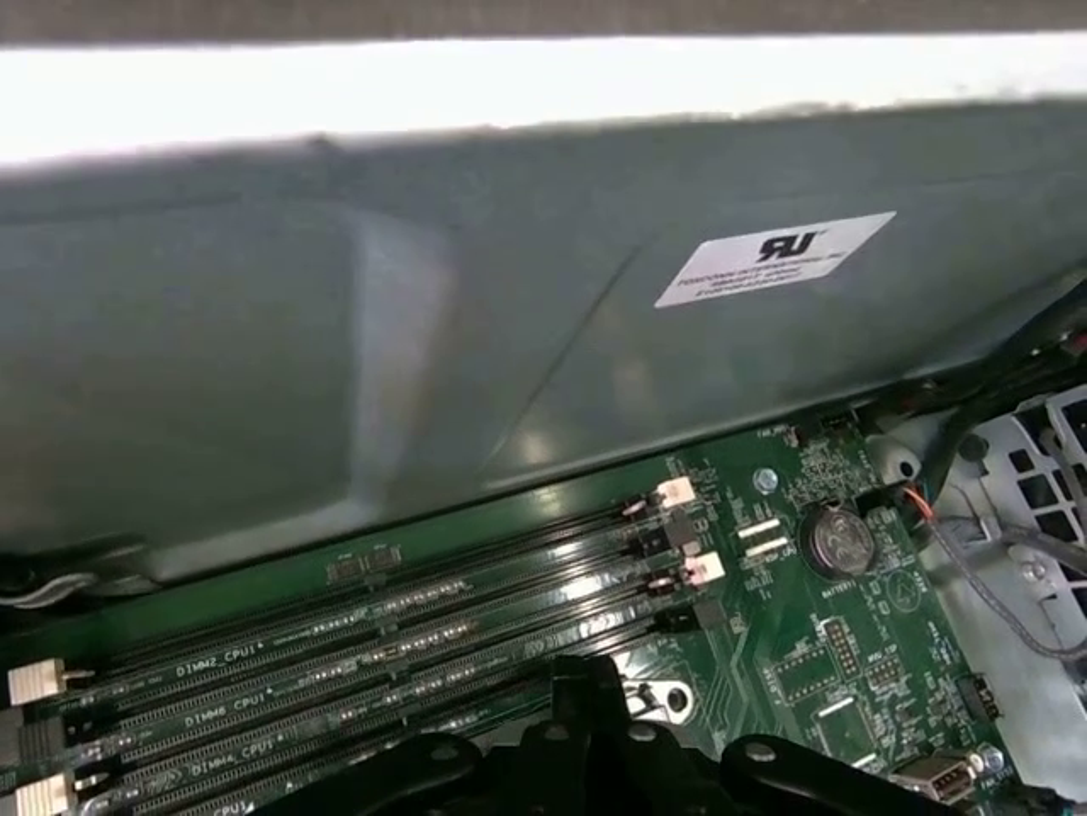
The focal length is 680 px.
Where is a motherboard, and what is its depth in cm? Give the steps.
Position in the image: (741, 568)
Opposite edges: (56, 620), (941, 612)
Apparent size = √((941 - 56)² + (620 - 612)²) = 885 px
Physical size ≈ 23.6 cm
Depth = focal length × physical size / apparent size = 680 × 23.6 / 885 = 18.1 cm
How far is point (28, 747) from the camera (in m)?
0.119
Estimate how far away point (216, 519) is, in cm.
13.4
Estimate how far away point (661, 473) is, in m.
0.194
